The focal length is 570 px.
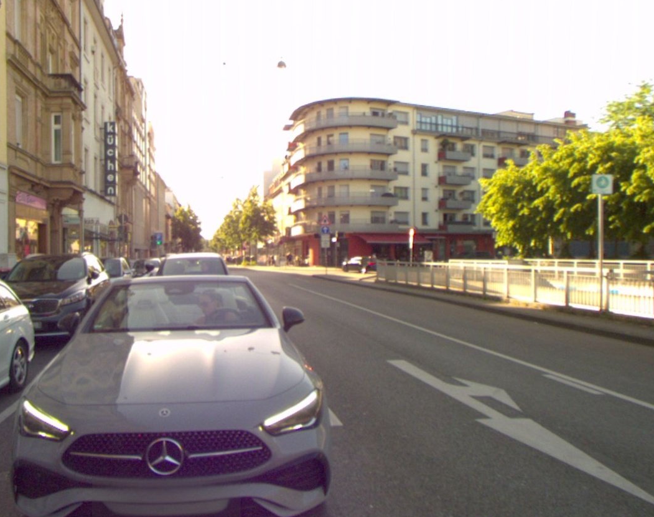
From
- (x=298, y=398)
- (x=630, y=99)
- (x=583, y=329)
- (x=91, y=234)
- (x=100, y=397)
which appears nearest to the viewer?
(x=100, y=397)

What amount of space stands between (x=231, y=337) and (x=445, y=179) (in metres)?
66.3

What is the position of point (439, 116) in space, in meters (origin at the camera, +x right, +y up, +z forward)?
(11.88, 16.39, 69.74)

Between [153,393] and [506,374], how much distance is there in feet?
20.3

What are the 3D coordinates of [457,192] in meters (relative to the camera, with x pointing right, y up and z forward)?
(14.37, 7.73, 72.10)

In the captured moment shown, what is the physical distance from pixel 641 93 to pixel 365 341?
4381 cm

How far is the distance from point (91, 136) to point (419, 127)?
4453 centimetres

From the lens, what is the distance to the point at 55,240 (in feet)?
77.0

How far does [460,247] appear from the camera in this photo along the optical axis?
7197 centimetres

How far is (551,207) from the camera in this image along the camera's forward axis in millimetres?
33348

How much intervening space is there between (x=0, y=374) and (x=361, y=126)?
5988 cm

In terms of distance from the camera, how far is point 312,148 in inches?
2474

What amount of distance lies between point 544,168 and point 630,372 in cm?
2594

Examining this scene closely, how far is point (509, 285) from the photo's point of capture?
1764 centimetres

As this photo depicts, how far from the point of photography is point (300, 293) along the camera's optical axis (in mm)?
23143

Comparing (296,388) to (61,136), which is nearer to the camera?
(296,388)

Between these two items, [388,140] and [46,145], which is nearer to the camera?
[46,145]

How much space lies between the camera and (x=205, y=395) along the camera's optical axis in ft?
10.3

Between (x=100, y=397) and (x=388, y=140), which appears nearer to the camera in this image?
(x=100, y=397)

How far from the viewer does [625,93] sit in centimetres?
4747

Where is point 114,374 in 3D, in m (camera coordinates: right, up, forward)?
(-1.36, -0.74, 3.39)

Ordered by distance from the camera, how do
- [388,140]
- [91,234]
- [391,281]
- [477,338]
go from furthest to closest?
[388,140] → [91,234] → [391,281] → [477,338]

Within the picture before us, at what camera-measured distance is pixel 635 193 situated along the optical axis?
1139 inches
